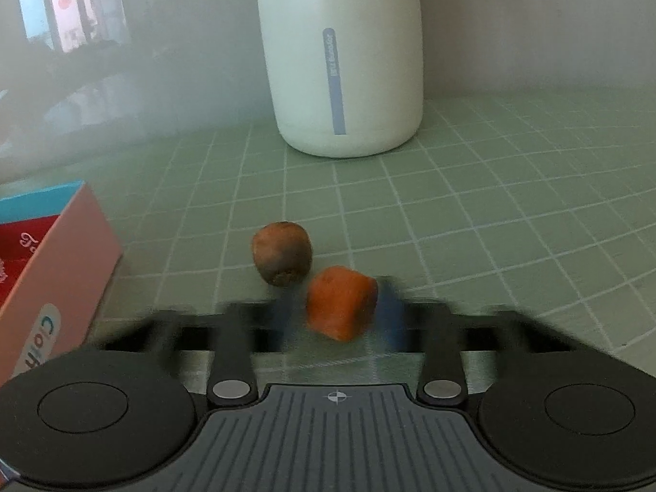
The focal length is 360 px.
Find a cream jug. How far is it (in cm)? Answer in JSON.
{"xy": [340, 25], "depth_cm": 22.1}
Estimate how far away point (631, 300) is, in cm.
13.7
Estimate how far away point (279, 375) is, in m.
0.139
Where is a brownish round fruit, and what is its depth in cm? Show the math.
Location: (282, 252)
Opposite edges: (253, 259), (312, 249)
Apparent size = sqrt((312 - 253)^2 + (259 - 249)^2) = 60 px
True size ≈ 3.1 cm
Distance from the camera = focal length * true size / apparent size = 360 * 3.1 / 60 = 18.6 cm
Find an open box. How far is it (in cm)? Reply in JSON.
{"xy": [54, 252], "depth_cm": 14.4}
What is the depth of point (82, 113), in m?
0.353
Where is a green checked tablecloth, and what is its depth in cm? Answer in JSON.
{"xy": [555, 213], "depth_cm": 20.1}
